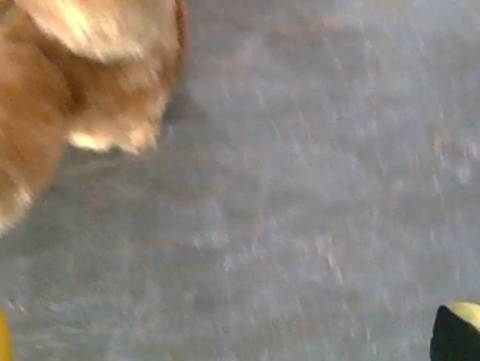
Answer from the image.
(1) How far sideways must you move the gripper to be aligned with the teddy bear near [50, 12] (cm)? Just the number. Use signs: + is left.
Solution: 5.3
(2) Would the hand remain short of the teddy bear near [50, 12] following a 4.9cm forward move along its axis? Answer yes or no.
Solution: Yes.
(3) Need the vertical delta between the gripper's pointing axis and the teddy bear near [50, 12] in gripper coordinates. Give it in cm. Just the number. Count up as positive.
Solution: 2.7
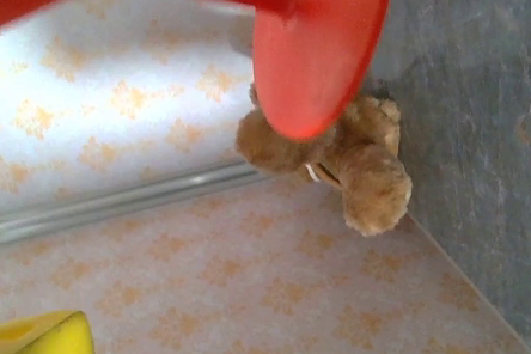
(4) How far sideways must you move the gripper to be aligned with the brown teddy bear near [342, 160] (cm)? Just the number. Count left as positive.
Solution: -2.9
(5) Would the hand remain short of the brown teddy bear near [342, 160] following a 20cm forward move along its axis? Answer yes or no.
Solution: Yes.
